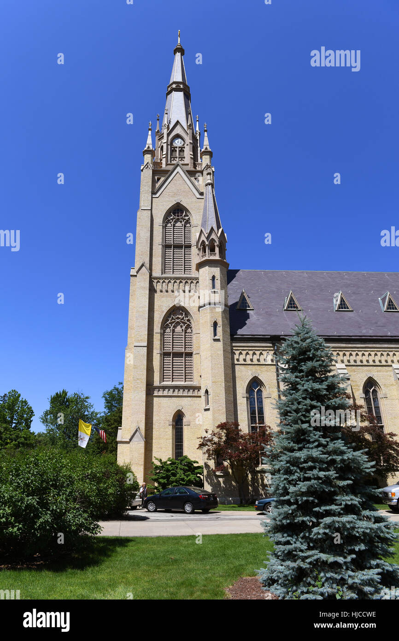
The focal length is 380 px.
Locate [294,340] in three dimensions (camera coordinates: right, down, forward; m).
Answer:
(2.01, 0.42, 7.99)

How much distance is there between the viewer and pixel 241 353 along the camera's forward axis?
26.8 m

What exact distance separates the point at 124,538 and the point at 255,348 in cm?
1738

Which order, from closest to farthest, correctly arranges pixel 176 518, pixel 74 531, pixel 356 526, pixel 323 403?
1. pixel 356 526
2. pixel 323 403
3. pixel 74 531
4. pixel 176 518

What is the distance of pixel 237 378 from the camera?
26.2 m

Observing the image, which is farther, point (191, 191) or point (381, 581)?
point (191, 191)

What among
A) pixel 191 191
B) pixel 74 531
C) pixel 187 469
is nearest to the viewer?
pixel 74 531

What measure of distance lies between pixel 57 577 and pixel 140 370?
61.4 feet

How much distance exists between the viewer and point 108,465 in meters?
16.5

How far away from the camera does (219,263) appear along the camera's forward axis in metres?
28.2

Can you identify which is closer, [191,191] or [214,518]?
[214,518]

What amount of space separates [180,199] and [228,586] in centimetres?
2908

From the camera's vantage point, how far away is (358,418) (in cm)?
2405

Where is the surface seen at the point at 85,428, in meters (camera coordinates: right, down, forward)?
(-8.12, 7.63, 26.70)

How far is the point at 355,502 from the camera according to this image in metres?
6.29

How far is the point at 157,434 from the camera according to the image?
83.6ft

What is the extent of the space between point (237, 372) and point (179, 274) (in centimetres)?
896

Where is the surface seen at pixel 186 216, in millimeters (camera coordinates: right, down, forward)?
(-1067, -8787, 31719)

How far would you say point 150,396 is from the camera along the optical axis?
26.2 metres

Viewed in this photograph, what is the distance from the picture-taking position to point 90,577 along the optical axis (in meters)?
7.47

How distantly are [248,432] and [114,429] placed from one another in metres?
33.8

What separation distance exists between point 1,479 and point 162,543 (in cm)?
485

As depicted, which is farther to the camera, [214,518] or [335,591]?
[214,518]
